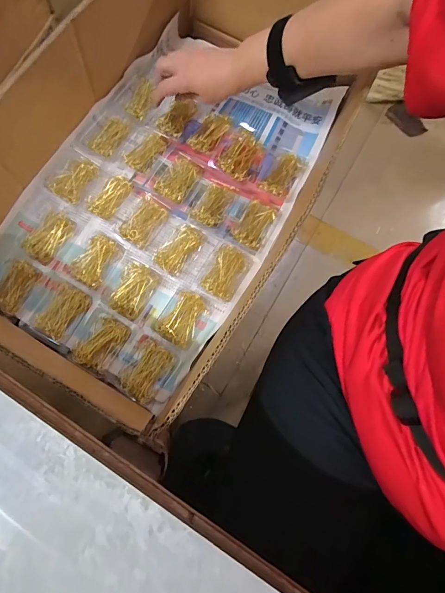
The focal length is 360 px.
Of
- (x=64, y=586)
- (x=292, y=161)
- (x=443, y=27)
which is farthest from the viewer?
(x=292, y=161)

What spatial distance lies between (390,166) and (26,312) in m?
1.237

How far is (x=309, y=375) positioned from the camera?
412 mm

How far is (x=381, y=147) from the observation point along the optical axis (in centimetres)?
125.9

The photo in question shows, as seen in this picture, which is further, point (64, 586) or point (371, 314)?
point (371, 314)

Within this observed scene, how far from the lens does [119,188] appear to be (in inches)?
19.55

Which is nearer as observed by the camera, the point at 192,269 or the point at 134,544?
the point at 134,544

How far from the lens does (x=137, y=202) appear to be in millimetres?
513

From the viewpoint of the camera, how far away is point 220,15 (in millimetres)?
591

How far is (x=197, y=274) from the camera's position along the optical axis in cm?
49.7

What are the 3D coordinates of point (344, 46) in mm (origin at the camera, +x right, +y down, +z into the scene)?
(115, -241, 348)

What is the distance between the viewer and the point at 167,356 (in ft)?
1.549

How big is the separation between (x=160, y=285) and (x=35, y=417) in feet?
0.936

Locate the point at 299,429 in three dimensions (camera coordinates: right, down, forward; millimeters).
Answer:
(76, 135, 388)

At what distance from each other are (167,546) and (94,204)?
42.7 centimetres

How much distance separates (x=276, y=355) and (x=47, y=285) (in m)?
0.325

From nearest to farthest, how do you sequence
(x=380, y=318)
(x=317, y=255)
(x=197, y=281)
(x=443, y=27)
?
(x=443, y=27), (x=380, y=318), (x=197, y=281), (x=317, y=255)

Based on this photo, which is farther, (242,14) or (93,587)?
(242,14)

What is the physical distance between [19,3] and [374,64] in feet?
2.918

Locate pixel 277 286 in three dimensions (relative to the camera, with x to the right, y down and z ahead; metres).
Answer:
(0.158, -0.037, 1.104)

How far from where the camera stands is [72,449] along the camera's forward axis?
226mm

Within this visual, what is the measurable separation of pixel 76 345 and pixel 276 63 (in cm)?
42.6

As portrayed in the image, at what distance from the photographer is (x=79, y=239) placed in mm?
487
